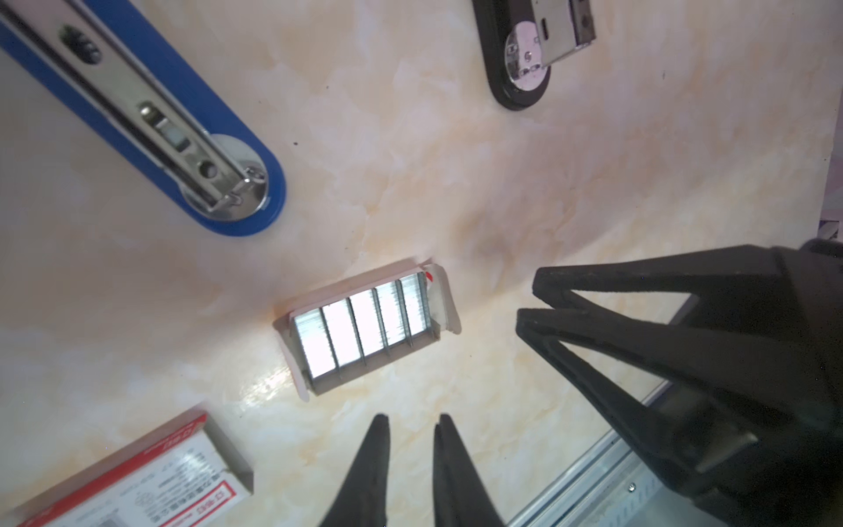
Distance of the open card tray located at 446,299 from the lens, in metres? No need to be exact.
about 0.16 metres
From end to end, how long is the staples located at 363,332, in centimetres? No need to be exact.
about 9 centimetres
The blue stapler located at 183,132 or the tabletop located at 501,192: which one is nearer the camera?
the blue stapler
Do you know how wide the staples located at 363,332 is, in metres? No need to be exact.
about 0.05 metres
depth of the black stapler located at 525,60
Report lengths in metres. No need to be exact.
about 0.15 metres
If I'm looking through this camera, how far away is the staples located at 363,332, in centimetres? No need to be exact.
about 15 centimetres
